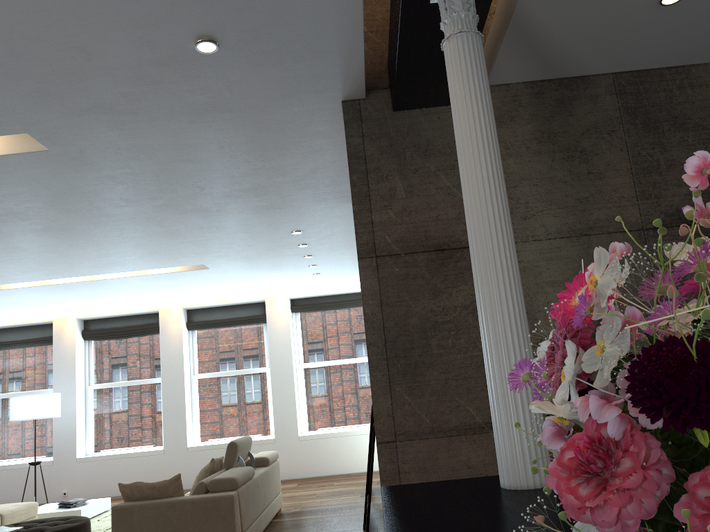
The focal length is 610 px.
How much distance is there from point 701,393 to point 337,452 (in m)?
10.1

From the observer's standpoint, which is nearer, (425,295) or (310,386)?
(425,295)

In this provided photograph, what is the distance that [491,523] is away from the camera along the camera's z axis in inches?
62.7

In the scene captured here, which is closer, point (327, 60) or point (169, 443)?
point (327, 60)

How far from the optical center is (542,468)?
54 cm

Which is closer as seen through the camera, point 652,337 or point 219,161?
point 652,337

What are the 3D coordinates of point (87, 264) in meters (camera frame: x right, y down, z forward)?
(-3.04, -0.01, 6.97)

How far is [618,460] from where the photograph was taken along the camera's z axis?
48cm

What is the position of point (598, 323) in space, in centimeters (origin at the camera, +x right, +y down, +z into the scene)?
(132, 31, 335)

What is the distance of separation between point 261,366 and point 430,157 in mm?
7818

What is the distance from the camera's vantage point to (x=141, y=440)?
10489 mm

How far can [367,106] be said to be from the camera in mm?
3640

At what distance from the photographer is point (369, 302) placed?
341 cm

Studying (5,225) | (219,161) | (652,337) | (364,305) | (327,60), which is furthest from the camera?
(5,225)

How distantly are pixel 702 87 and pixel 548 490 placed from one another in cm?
377

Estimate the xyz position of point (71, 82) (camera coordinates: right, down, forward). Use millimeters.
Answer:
(-1458, -944, 3166)

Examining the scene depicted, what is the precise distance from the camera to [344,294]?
10838 mm

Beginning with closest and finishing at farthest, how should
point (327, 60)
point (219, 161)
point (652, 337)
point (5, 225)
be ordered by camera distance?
point (652, 337) < point (327, 60) < point (219, 161) < point (5, 225)

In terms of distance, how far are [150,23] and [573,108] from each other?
236cm

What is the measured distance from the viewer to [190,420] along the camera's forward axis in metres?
10.4

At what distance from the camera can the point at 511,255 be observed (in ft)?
7.17

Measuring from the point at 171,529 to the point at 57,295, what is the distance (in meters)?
4.75

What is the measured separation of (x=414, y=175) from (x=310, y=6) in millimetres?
1162
